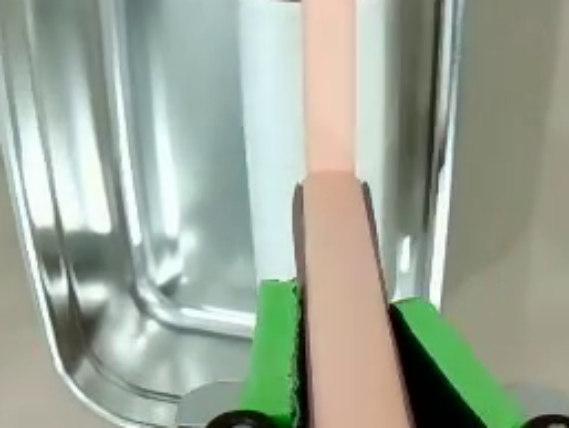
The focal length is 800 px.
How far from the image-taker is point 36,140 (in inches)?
9.37

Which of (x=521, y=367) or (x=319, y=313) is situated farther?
(x=521, y=367)

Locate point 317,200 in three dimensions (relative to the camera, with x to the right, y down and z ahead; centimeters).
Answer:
(0.7, -0.3, 17.0)

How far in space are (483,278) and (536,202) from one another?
35 millimetres

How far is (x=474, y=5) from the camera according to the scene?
0.23 m

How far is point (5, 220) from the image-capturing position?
12.60 inches

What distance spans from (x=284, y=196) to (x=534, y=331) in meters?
0.12

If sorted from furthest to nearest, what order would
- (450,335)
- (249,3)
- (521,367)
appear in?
(521,367)
(249,3)
(450,335)

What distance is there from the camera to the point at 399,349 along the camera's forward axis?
0.468 feet

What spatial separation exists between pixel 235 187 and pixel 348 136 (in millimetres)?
107

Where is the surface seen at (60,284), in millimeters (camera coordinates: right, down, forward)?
(-74, 24, 260)

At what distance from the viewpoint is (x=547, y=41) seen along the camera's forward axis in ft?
0.75

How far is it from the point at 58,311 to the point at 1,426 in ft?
0.55

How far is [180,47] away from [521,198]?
0.12 metres

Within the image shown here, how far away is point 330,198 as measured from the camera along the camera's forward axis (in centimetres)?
17.1

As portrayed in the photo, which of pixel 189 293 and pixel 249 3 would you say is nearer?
pixel 249 3

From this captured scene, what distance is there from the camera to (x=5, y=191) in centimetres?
31.3

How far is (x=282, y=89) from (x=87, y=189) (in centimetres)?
10.2

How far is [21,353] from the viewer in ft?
1.17

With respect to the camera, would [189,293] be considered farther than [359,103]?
Yes

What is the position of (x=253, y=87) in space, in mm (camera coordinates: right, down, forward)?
(-8, -32, 206)

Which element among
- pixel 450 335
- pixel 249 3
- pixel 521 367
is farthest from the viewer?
pixel 521 367

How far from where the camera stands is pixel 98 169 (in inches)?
10.86
